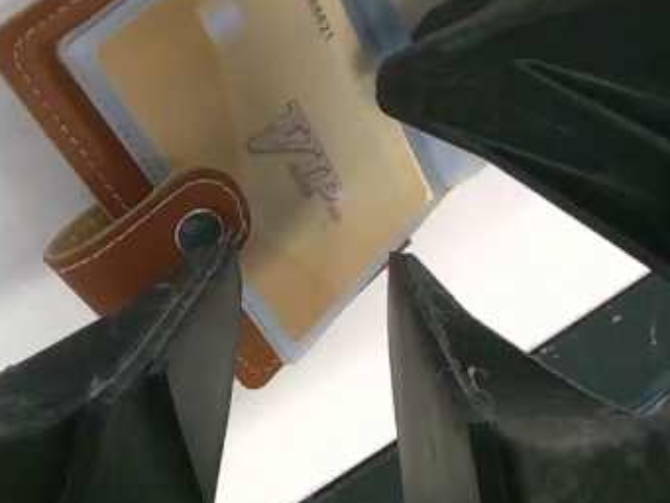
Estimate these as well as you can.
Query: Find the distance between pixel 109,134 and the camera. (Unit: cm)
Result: Around 14.9cm
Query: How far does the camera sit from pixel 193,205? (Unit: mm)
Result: Around 153mm
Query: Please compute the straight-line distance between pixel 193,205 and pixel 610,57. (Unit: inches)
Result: Around 3.2in
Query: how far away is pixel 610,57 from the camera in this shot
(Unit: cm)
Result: Around 12.9cm
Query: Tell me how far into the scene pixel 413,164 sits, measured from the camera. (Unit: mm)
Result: Around 193mm
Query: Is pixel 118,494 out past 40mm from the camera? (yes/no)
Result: Yes
